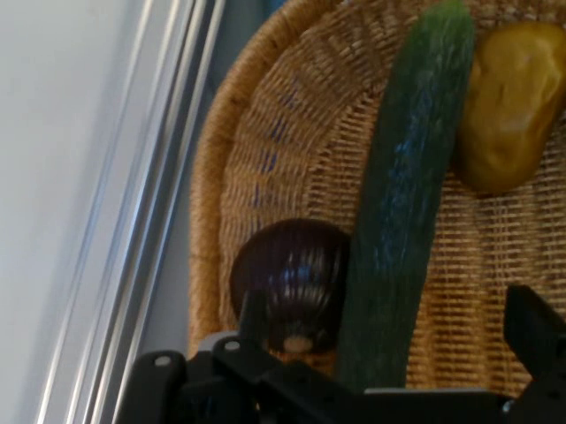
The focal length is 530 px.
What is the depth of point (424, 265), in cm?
26.6
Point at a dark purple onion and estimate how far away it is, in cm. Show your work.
Pixel: (293, 277)
Edge pixels: (279, 352), (295, 219)
Span in pixels = √((295 − 279)² + (352 − 219)²) = 134 px
Physical span ≈ 7.3 cm
Depth = focal length × physical span / span in pixels = 530 × 7.3 / 134 = 28.9 cm
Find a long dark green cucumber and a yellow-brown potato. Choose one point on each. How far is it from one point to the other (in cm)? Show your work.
Long dark green cucumber: pixel (402, 203), depth ≈ 25.8 cm
Yellow-brown potato: pixel (513, 107), depth ≈ 27.4 cm
Offset in the image plane ≈ 7.7 cm
Depth offset = 27.4 − 25.8 = 1.6 cm
Straight-line distance = √(offset in the image plane² + depth offset²) = √(7.7² + 1.6²) = 7.9 cm
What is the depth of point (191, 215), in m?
0.316
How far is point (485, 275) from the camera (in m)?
0.312
